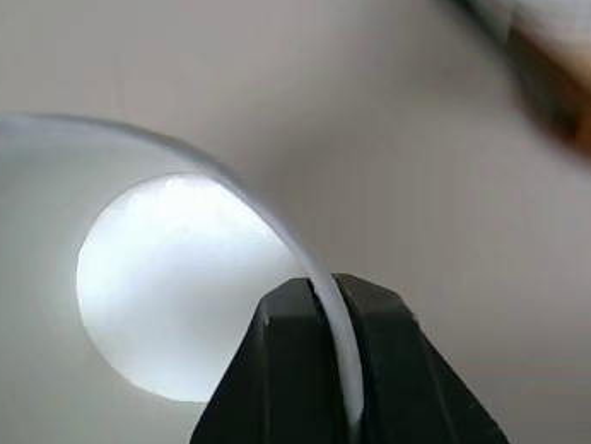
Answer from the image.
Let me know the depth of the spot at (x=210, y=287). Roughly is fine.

Roughly 14 cm.

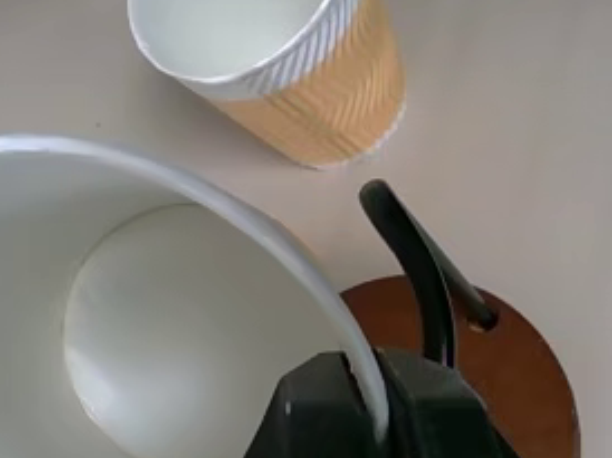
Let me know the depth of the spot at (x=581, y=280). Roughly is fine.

Roughly 28 cm.

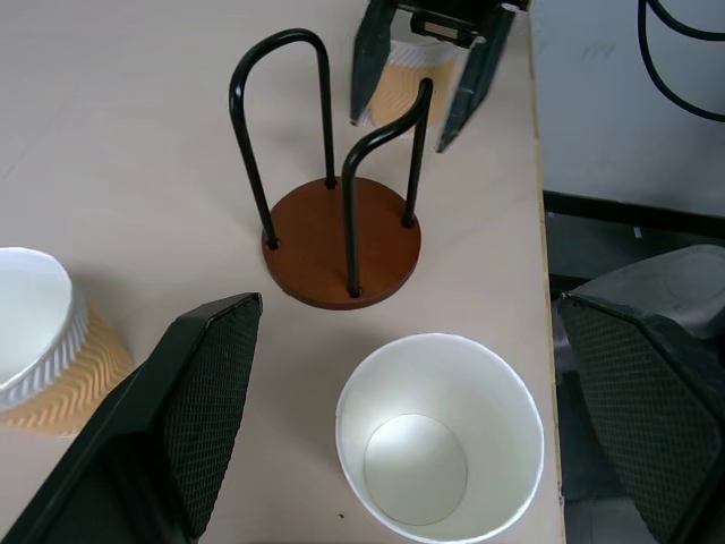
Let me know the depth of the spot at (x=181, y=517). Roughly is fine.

Roughly 7 cm.

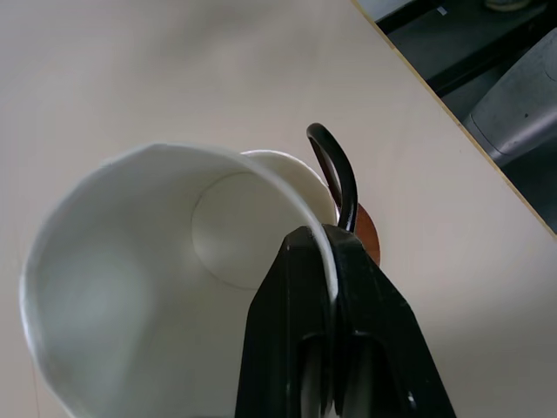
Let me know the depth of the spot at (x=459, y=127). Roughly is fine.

Roughly 26 cm.

